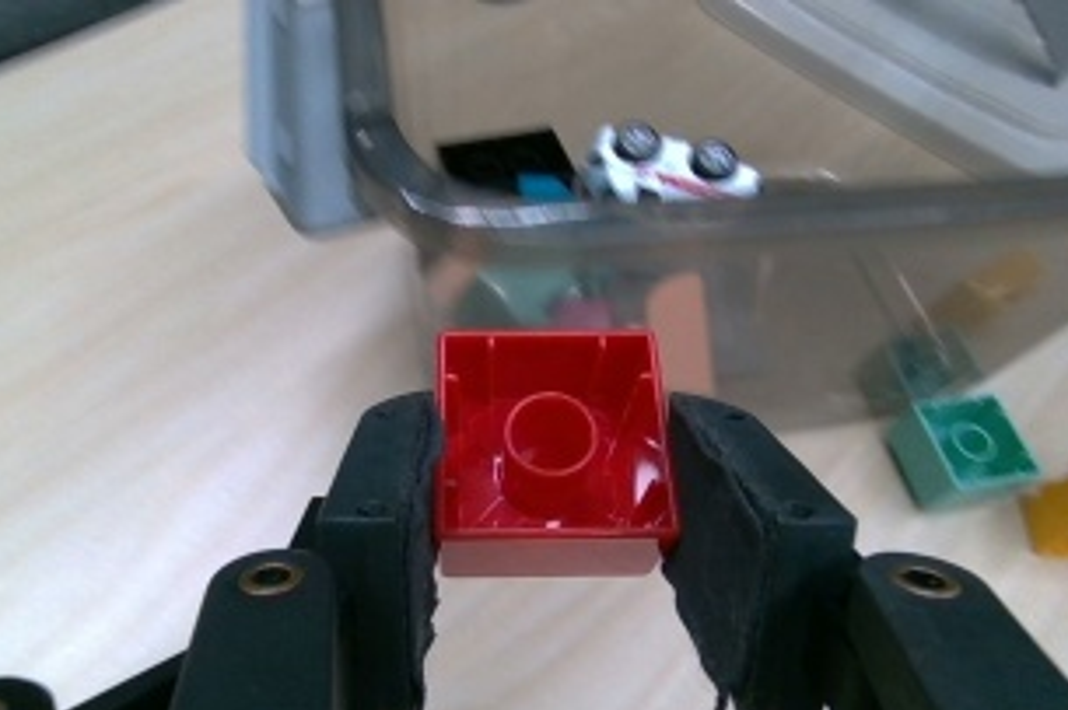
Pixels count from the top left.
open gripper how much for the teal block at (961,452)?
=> approx. 3.8 cm
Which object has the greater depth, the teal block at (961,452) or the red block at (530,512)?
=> the teal block
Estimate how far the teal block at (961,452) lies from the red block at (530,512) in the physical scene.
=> approx. 21.3 cm
